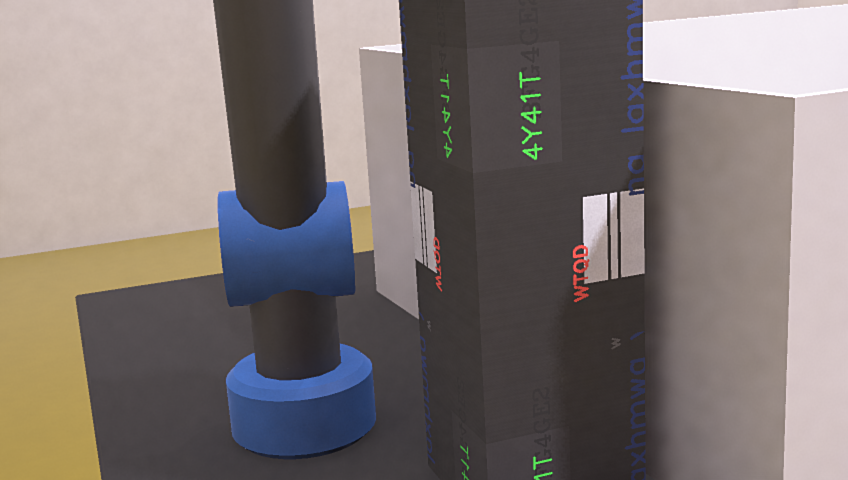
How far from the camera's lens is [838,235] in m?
0.353

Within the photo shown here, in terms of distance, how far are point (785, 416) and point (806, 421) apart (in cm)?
1.1

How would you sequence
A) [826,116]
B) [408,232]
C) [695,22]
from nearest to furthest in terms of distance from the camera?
[826,116] < [408,232] < [695,22]

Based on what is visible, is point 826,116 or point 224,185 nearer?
point 826,116

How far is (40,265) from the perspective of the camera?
3.576 metres

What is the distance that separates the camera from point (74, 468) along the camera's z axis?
2029 millimetres

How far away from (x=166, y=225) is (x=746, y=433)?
369.6 cm

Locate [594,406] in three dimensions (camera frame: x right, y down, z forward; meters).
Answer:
(0.067, 0.066, 0.405)

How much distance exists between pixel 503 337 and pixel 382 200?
12.56 inches

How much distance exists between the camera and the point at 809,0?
4.693 m

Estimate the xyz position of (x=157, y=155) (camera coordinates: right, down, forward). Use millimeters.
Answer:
(-994, -315, 3840)

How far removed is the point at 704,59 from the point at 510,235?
483 mm

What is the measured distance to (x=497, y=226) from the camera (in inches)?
14.70

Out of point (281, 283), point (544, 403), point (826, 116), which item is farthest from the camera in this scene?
point (281, 283)

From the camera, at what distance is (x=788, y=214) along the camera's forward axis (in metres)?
0.343

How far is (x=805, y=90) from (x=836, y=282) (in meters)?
0.538

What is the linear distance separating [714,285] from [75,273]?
331.7 cm

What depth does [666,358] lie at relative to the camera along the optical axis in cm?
42.0

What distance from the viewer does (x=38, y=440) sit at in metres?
2.167

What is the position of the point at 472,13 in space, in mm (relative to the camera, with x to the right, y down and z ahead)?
(17, -78, 352)

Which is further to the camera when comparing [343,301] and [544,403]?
[343,301]

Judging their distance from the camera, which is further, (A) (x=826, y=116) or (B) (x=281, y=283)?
(B) (x=281, y=283)

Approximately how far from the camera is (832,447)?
0.373m
